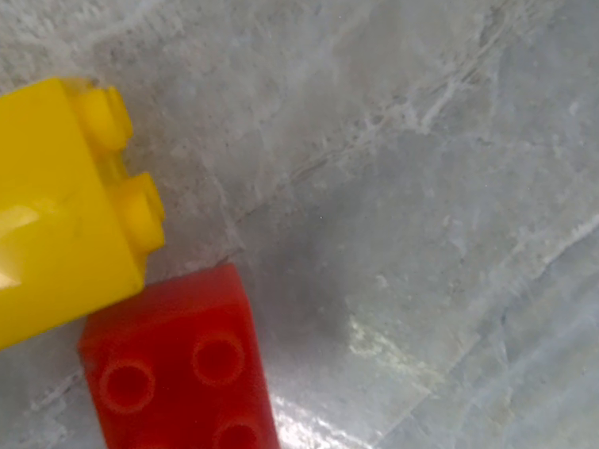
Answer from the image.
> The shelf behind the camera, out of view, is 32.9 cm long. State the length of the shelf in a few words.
32.9 cm long
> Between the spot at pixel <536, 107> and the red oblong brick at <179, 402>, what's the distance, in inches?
3.8 inches
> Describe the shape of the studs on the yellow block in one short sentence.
The studs are short, round cylinders sticking out from one side of the block.
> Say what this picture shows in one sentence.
A yellow toy building block and a red one lie close together on a grey, marble-patterned surface, both partly cut off by the edge of the photo.
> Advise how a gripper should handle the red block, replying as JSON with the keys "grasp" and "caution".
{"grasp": "Close the jaws on two opposite flat sides of the block", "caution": "Avoid bumping the yellow block right beside it"}
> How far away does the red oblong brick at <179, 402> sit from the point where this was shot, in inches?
3.9 inches
